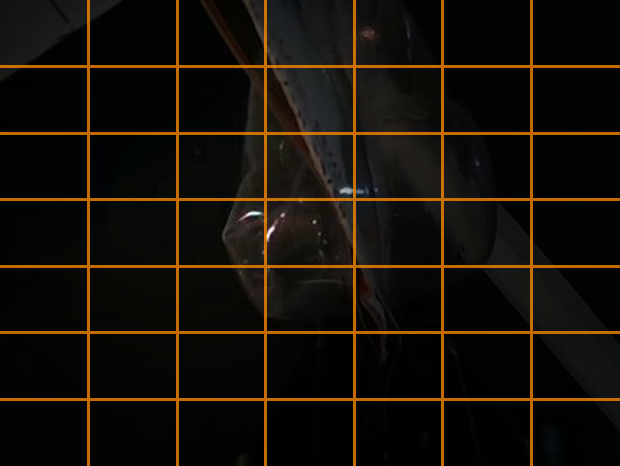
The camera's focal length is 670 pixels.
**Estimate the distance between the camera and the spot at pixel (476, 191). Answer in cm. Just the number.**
10.4

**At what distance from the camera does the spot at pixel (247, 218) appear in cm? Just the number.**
10.5

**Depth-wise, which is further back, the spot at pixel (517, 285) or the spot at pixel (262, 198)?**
spot at pixel (517, 285)

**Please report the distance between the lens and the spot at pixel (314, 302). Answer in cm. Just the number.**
10.1

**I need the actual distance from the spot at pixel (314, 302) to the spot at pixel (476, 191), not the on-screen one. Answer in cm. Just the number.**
3.0

